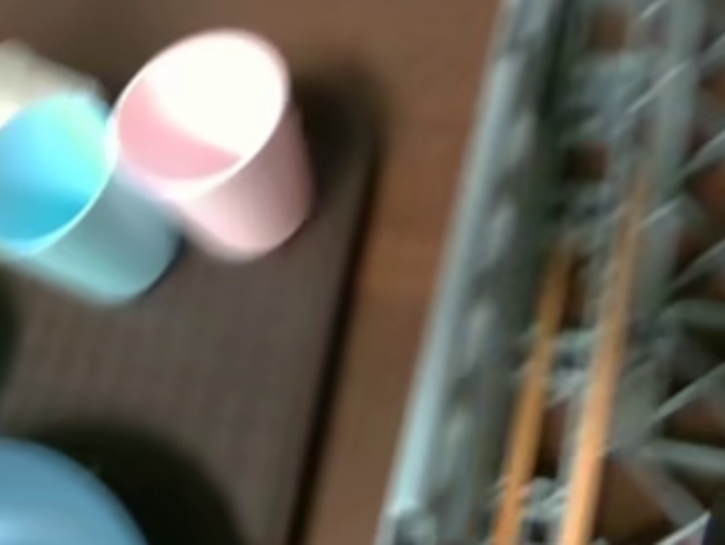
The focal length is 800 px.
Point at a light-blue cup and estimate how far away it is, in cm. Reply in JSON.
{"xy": [82, 252], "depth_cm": 34.7}
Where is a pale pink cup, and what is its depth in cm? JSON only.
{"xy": [208, 129], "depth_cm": 36.9}
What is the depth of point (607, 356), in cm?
29.8
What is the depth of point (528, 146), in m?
0.302
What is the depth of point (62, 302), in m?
0.419
